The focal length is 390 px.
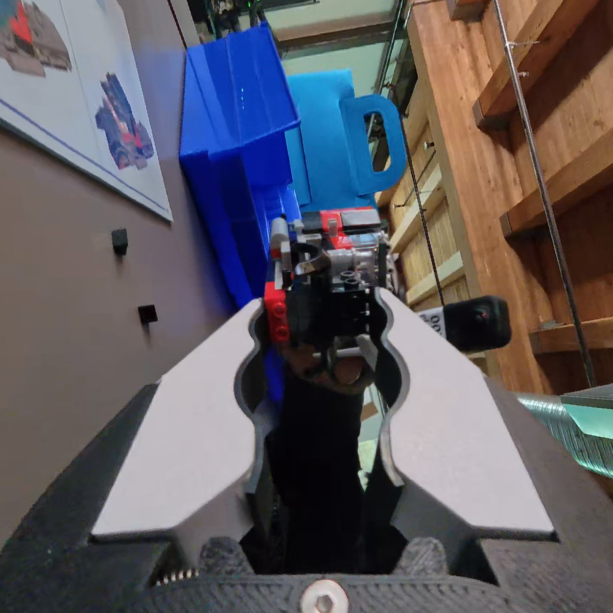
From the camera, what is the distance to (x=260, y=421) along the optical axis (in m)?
0.458

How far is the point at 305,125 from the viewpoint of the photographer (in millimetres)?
764

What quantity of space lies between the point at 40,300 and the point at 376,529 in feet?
1.109

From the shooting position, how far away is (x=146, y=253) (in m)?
0.208

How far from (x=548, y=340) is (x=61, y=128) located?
4.150 m

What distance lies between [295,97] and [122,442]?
0.811 m

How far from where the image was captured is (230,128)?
0.350 meters

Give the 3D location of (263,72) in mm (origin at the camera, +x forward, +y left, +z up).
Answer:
(415, 41, 227)

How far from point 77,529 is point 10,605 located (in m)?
0.011

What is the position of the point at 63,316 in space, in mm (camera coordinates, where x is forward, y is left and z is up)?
(121, 72, -4)

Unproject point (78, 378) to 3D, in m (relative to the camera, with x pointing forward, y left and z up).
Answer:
(0.121, 0.068, -0.023)

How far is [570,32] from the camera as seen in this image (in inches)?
124.18

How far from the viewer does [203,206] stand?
36.6 cm

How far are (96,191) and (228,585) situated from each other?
16.0cm

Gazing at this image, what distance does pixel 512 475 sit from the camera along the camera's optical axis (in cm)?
6.7

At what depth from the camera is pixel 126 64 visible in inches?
9.70

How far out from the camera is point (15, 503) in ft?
0.279

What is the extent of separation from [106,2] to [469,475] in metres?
0.290
